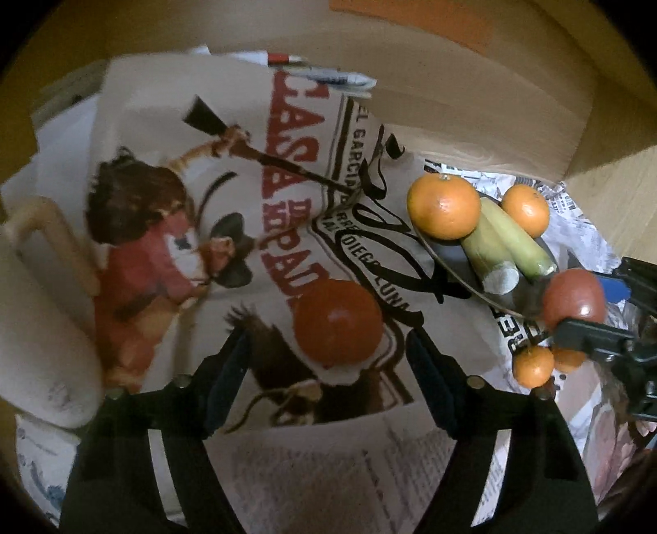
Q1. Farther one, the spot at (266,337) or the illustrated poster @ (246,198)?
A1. the illustrated poster @ (246,198)

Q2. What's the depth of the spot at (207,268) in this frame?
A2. 16.0 centimetres

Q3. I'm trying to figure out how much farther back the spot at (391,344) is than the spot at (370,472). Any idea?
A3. 5.9 centimetres

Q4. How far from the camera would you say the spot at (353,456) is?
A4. 10.0 centimetres

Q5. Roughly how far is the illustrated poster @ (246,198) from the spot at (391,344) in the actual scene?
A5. 14.0 centimetres

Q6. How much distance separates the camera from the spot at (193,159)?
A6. 13.4 centimetres

